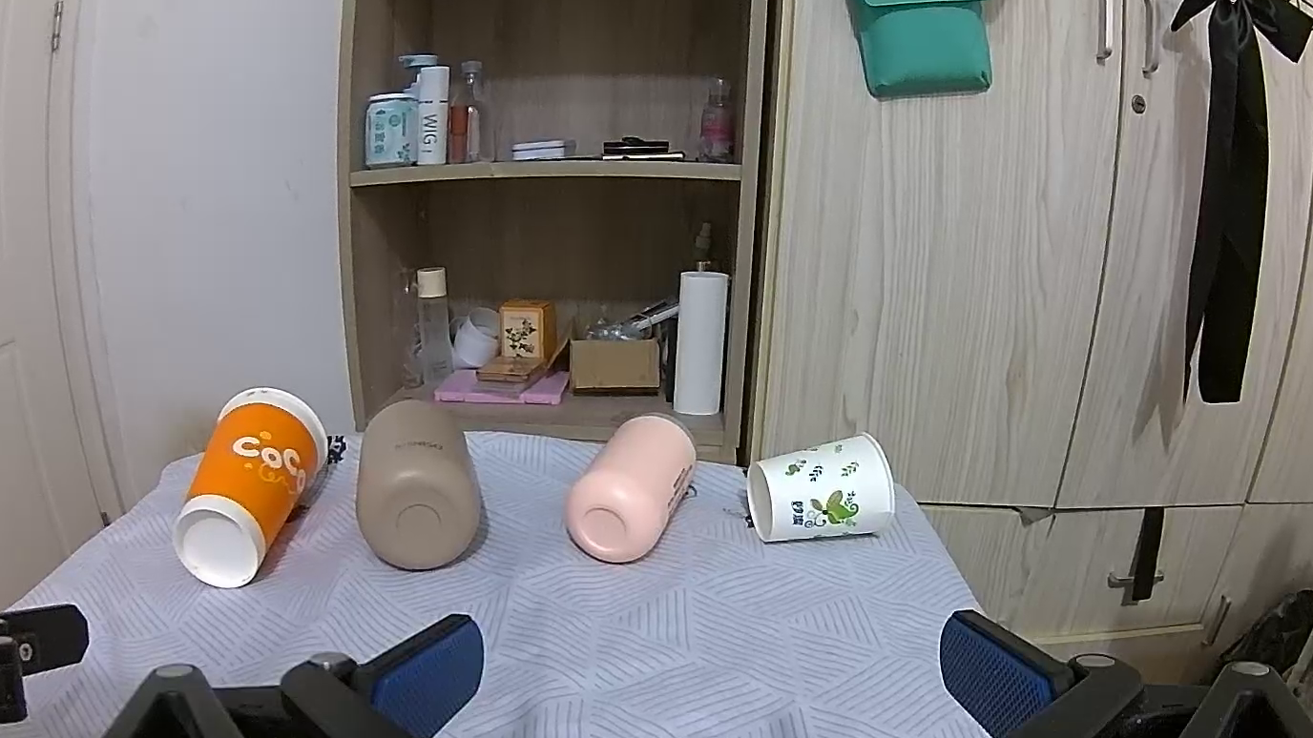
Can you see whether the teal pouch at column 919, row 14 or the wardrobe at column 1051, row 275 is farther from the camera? wardrobe
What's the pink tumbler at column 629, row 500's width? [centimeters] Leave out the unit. 5.8
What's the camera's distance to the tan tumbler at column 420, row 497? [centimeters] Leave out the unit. 37.2
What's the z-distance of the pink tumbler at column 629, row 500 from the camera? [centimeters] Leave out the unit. 40.2
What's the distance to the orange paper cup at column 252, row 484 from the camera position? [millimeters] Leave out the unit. 364
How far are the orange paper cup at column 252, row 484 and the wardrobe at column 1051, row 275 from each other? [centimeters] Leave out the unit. 76.8
